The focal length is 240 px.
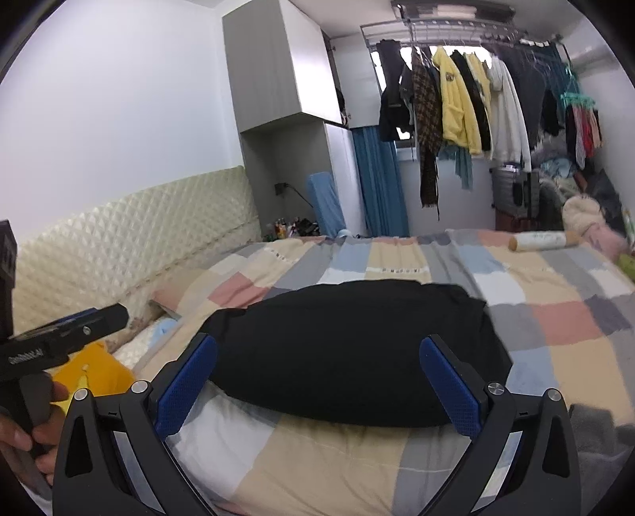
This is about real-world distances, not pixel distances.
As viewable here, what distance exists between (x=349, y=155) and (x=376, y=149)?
34.6 centimetres

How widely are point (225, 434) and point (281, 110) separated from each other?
4.719ft

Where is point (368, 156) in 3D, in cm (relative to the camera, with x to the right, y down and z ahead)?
(49.8, -101.3, 208.7)

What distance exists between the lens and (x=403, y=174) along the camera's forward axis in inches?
84.25

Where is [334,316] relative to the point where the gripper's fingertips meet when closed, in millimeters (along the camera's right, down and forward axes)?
(29, 42, 241)

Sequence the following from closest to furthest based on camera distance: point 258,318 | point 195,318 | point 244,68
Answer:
point 258,318 → point 195,318 → point 244,68

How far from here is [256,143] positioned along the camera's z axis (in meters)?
1.463

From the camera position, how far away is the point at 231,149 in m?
1.379

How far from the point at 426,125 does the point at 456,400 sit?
1.401 meters

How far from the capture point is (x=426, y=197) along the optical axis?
4.809 ft

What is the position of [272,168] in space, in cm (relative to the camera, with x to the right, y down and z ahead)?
(-30.6, -69.5, 165.4)

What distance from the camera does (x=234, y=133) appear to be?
1.324 meters

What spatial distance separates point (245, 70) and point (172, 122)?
1.912 feet

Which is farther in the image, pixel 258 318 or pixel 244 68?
pixel 244 68

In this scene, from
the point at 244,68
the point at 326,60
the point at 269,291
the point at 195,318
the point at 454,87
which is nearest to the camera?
the point at 195,318

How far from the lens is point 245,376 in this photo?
1.105ft

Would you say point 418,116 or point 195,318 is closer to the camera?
point 195,318

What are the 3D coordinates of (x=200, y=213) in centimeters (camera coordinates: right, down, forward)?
(-55.5, -24.7, 106.8)

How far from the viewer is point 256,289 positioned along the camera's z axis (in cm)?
86.2

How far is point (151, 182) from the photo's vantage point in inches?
35.56

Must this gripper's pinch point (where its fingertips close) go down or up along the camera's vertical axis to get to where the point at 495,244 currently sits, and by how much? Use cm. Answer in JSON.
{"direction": "up", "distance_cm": 12.3}

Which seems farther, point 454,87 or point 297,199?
point 297,199

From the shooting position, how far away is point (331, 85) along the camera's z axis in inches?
60.89

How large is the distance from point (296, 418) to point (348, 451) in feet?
0.370

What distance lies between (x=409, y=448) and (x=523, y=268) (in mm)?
686

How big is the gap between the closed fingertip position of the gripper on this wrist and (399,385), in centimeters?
22.8

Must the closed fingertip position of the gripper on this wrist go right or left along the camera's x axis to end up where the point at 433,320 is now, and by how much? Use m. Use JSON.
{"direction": "right", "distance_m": 0.180}
